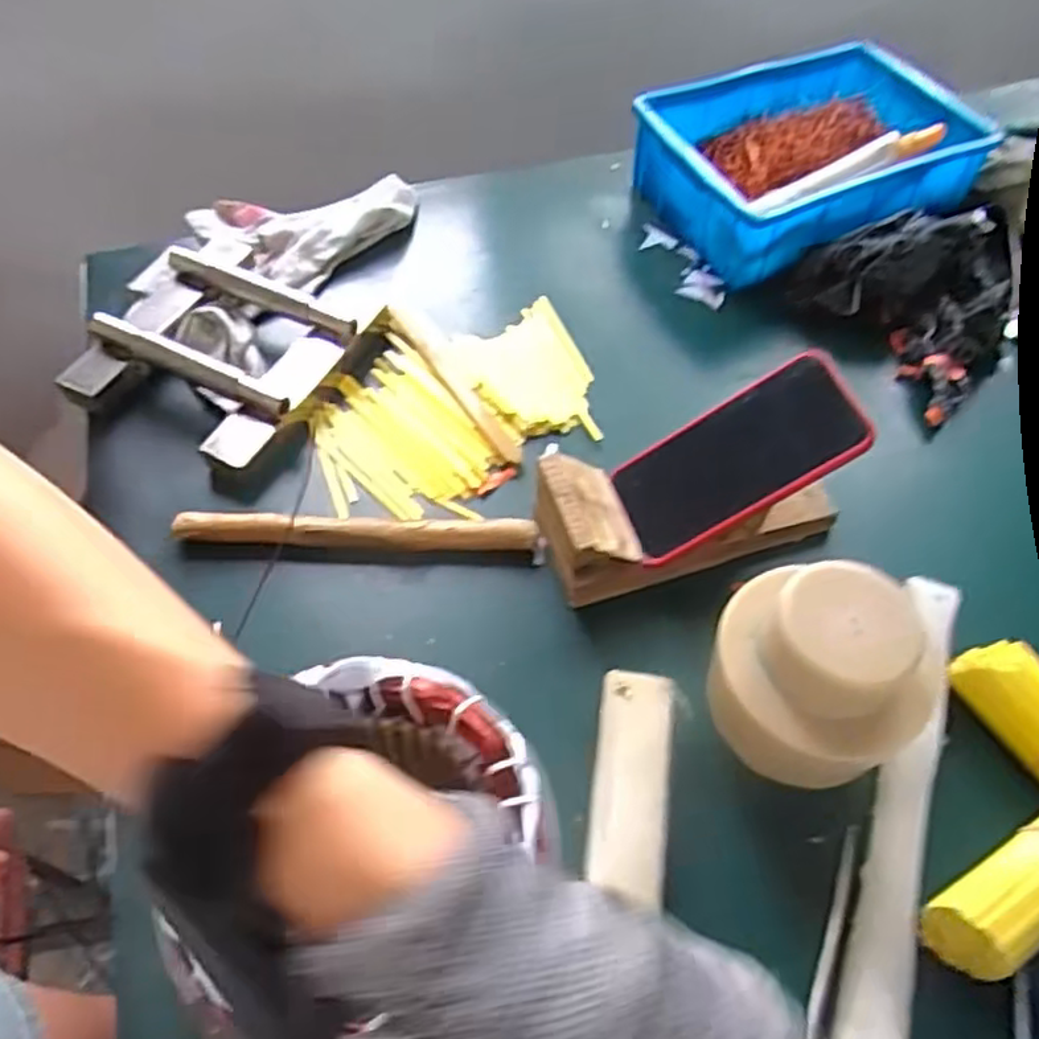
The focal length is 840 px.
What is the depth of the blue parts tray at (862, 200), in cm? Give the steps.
Endpoints: (650, 210), (991, 121)
Real size ≈ 33.9 cm
Size in pixels = √((991 - 650)² + (210 - 121)²) = 352 px
Distance from the camera = focal length × real size / size in pixels = 840 × 33.9 / 352 = 80.9 cm
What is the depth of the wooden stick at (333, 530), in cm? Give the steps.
Endpoints: (172, 528), (540, 537)
Real size ≈ 25.4 cm
Size in pixels = √((540 - 172)² + (537 - 528)²) = 368 px
Distance from the camera = focal length × real size / size in pixels = 840 × 25.4 / 368 = 58.0 cm
